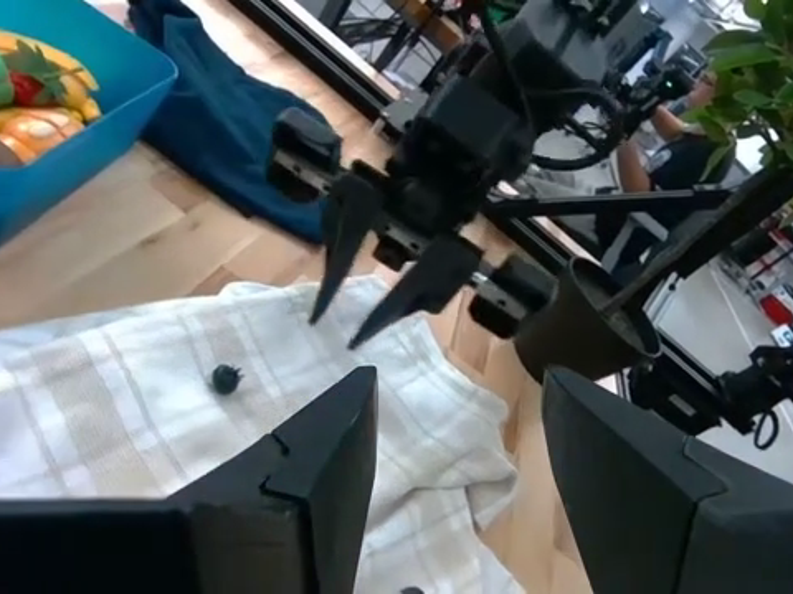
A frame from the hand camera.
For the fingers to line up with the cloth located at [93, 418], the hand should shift 149 mm left.
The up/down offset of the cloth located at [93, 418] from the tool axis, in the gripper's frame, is 67 mm down.
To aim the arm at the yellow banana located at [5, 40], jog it 268 mm left and 96 mm up.
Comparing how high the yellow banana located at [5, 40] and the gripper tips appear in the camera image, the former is higher.
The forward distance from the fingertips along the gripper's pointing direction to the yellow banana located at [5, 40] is 266 mm.
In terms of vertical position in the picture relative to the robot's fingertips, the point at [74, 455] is further down.
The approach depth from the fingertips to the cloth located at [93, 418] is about 97 mm.
